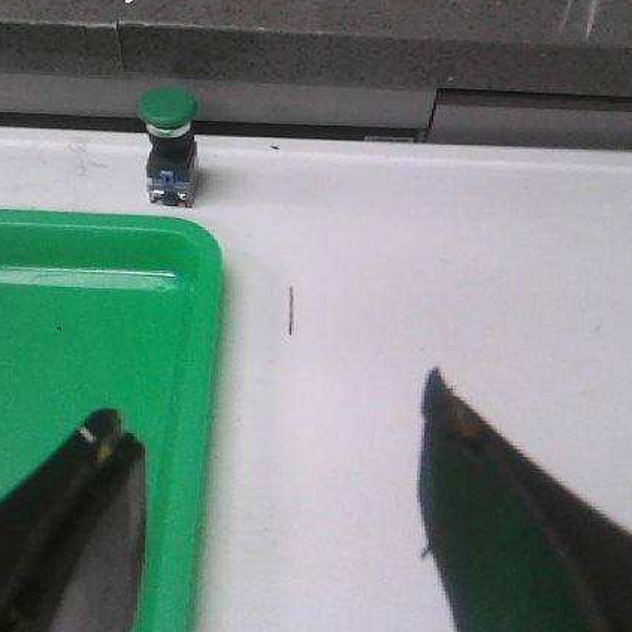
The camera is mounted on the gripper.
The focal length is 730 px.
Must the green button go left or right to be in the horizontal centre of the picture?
right
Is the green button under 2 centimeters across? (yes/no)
no
